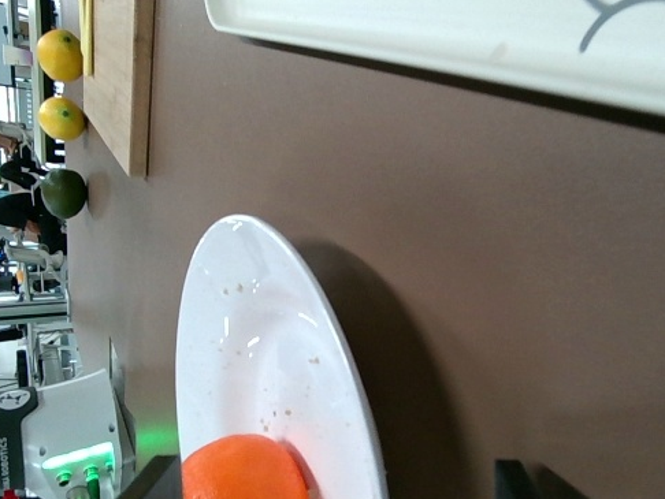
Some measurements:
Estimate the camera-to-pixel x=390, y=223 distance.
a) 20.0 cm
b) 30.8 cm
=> a
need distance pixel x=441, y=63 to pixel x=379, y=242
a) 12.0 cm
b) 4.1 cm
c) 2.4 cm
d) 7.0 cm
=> d
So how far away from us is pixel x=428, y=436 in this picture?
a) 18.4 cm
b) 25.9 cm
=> a
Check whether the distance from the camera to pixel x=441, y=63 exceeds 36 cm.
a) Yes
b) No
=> b
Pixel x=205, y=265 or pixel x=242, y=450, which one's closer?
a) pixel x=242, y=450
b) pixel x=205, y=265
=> a
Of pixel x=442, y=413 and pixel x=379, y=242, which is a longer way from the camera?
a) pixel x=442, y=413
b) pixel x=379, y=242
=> b
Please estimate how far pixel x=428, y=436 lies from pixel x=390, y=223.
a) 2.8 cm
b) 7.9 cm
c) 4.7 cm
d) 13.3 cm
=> b
